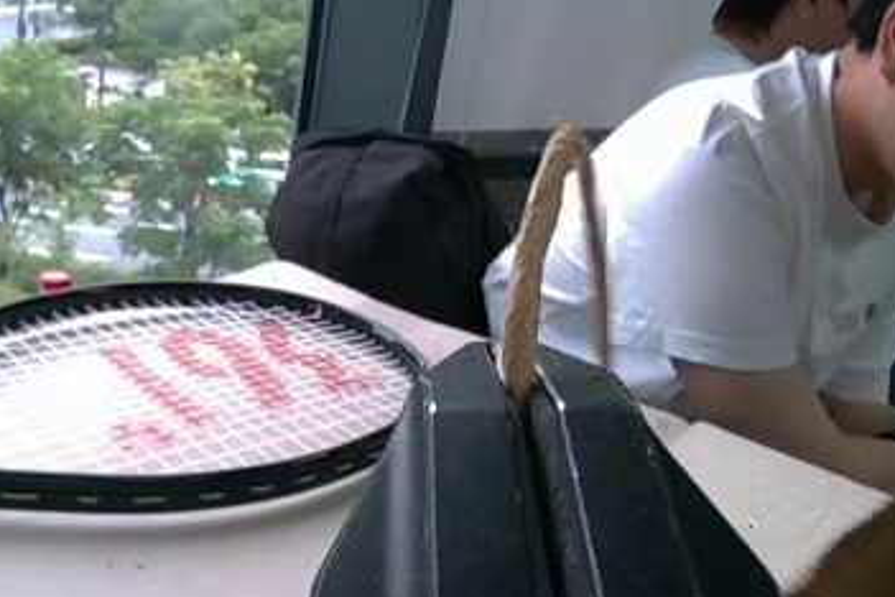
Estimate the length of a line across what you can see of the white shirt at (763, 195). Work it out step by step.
Actual size ≈ 25.4 cm
Endpoints: (763, 67), (763, 368)
Apparent size = 368 - 67 = 301 px
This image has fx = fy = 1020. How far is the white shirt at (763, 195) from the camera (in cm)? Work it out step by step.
Distance = focal length · actual size / apparent size = 1020 · 25.4 / 301 = 86.1 cm
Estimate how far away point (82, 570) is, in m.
0.451
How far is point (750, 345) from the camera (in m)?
0.819
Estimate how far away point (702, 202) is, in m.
0.806
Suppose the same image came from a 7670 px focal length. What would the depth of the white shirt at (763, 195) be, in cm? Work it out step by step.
Distance = focal length · actual size / apparent size = 7670 · 25.4 / 301 = 647.2 cm
